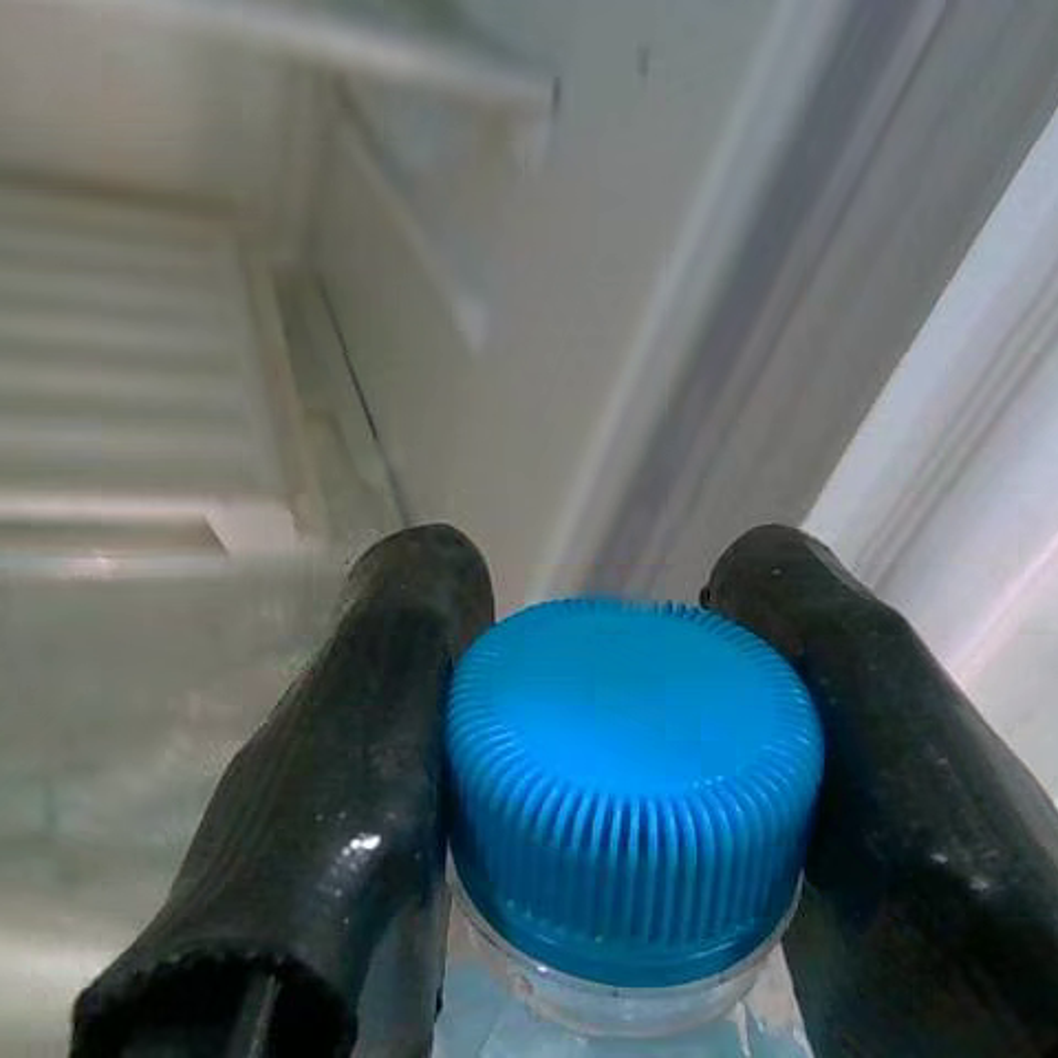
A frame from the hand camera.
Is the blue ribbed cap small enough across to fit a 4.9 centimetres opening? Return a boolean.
True

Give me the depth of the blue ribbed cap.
6.3 centimetres

